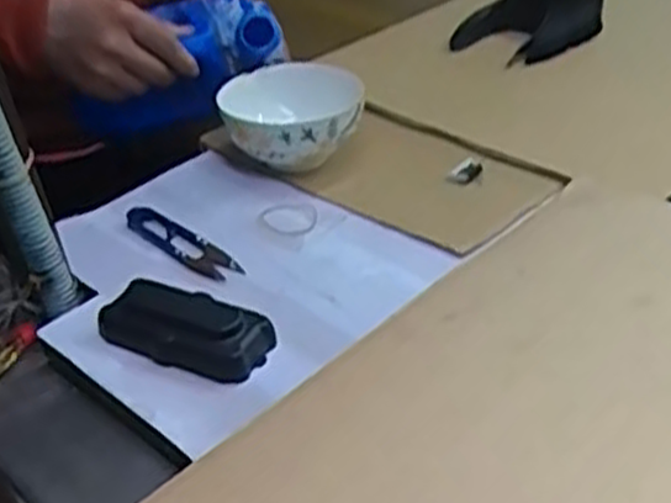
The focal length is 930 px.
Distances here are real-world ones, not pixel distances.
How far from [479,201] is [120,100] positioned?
288 mm

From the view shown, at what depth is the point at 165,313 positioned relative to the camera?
575 millimetres

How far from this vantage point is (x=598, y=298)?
44.7 cm

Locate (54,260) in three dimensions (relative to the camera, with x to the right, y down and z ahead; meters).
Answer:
(-0.185, 0.006, 0.614)

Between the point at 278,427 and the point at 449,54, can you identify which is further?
the point at 449,54

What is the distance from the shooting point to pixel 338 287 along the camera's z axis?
0.620 meters

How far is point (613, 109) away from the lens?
782 mm

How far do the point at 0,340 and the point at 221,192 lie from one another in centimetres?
20.7

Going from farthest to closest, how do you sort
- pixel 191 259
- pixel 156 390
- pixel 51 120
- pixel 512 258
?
pixel 51 120 > pixel 191 259 > pixel 156 390 > pixel 512 258

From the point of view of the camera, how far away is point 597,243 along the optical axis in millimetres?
479

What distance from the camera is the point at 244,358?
0.553 meters

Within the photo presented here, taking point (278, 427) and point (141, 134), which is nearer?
point (278, 427)

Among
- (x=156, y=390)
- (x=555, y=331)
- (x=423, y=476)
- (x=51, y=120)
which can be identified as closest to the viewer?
(x=423, y=476)

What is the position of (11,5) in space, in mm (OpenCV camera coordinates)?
(-219, -167, 629)

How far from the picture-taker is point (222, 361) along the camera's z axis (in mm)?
547

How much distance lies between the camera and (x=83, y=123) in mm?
936

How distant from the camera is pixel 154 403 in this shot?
543 mm

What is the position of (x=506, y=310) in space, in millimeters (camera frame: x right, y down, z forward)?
(81, 28, 443)

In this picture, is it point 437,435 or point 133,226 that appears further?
point 133,226

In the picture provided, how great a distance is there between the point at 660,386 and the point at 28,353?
1.342ft

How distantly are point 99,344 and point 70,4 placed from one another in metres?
0.278

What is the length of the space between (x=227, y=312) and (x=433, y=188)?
0.721 ft

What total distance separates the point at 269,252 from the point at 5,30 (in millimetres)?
239
